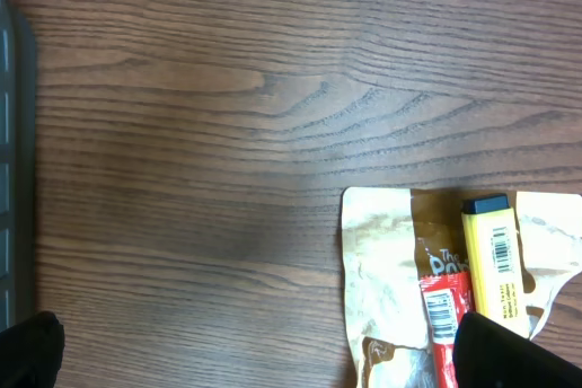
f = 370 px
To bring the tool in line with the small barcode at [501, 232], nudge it right.
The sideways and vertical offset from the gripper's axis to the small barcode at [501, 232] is 13.9 centimeters to the right and 3.1 centimeters down.
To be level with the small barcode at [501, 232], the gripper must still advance 10.4 centimeters.
